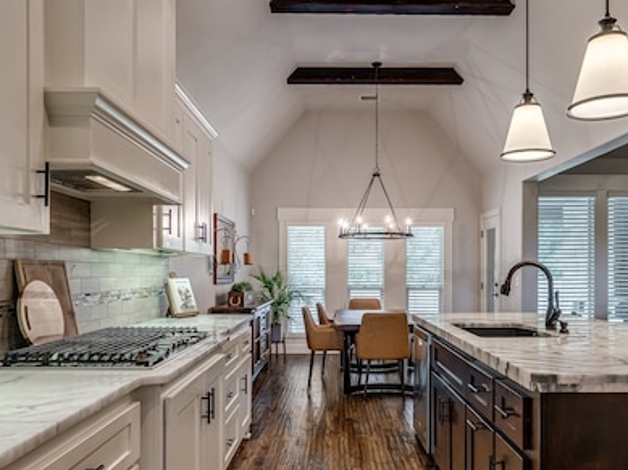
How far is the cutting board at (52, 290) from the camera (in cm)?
218.6
